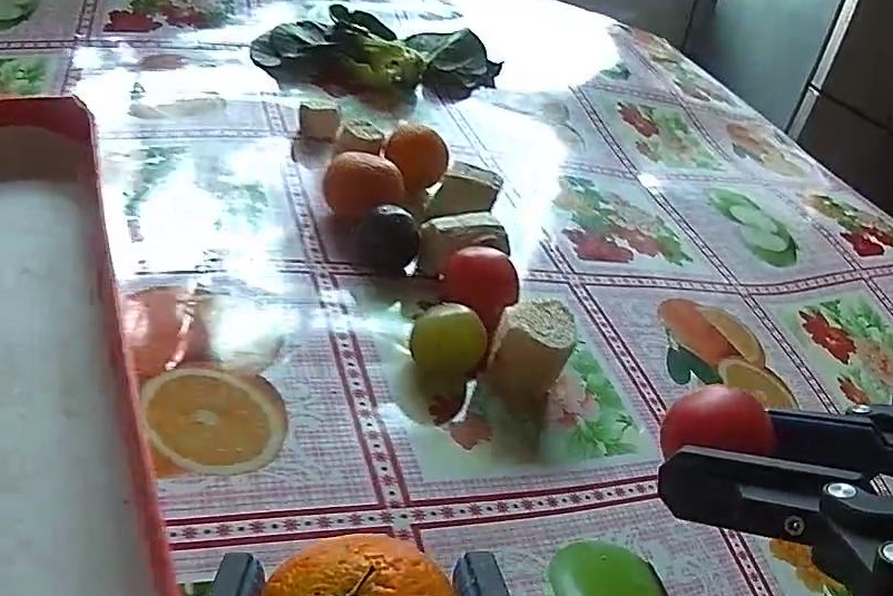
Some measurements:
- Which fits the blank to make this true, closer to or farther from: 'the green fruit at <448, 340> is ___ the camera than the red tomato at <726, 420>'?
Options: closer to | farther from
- farther from
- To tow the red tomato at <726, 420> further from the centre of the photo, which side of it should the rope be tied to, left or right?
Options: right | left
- right
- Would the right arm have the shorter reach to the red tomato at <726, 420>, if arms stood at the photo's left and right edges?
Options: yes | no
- yes
